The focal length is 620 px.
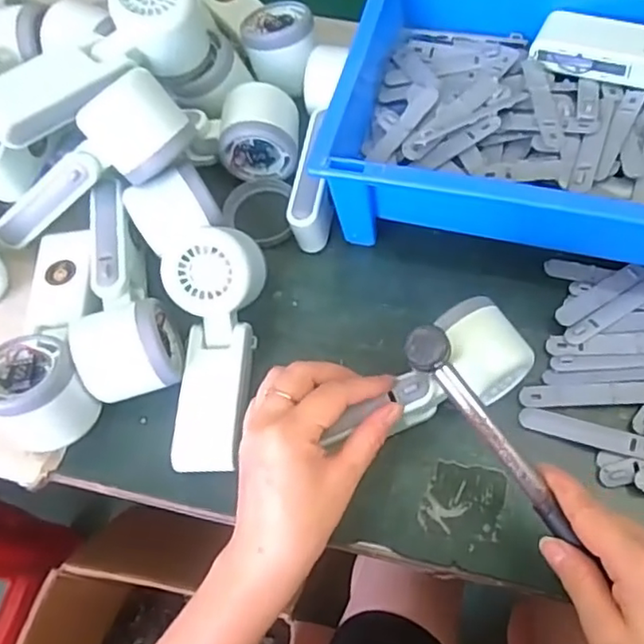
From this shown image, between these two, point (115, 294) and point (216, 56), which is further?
point (216, 56)

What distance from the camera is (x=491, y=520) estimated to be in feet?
1.212

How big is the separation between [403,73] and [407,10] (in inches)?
2.11

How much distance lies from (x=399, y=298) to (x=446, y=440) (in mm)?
117

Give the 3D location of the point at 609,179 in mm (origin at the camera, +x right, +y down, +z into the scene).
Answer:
(197, -97, 409)

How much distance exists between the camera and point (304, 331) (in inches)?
18.04

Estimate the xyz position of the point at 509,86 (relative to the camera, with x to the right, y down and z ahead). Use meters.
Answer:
(0.138, -0.171, 0.451)

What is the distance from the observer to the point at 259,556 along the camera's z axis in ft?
1.058

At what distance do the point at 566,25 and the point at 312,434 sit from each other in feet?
1.180

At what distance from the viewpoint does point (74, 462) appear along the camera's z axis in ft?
1.425

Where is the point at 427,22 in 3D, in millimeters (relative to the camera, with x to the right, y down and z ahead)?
(88, -239, 511)

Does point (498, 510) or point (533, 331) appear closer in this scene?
point (498, 510)

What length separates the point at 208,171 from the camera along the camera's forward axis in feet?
1.709

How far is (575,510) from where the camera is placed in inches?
11.50

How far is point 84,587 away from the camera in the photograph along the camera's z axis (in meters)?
0.842

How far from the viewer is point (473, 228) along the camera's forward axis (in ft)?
1.477

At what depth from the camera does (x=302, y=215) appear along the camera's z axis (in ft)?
1.483

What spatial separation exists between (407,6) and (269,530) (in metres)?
0.413

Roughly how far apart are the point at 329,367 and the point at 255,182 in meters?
0.208

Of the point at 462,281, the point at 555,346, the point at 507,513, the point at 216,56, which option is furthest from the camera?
the point at 216,56

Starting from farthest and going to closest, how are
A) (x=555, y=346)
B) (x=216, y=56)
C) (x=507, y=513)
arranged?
(x=216, y=56), (x=555, y=346), (x=507, y=513)

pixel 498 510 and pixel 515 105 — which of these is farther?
pixel 515 105

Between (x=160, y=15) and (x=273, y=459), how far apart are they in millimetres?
324
